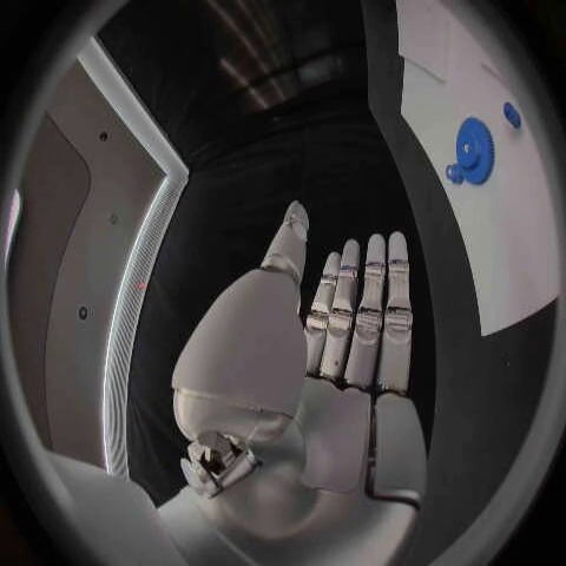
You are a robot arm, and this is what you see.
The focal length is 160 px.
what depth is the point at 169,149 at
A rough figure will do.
1119 millimetres
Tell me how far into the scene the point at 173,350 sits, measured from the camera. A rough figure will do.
813 millimetres
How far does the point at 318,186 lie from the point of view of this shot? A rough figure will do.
775 millimetres
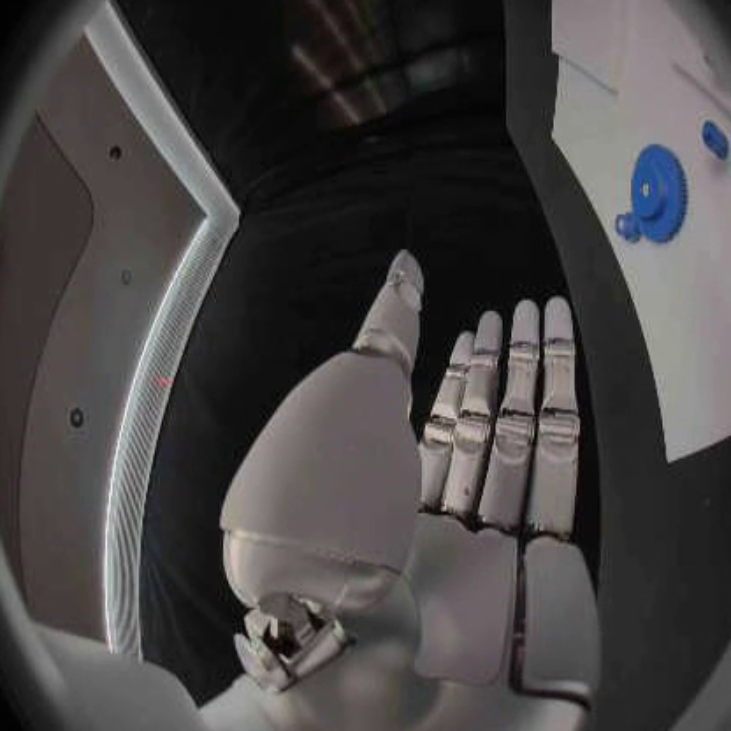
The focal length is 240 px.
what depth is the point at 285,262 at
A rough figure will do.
1064 millimetres
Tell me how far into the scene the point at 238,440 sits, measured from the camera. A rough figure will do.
841 millimetres
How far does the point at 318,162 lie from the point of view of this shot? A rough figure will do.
1182 millimetres
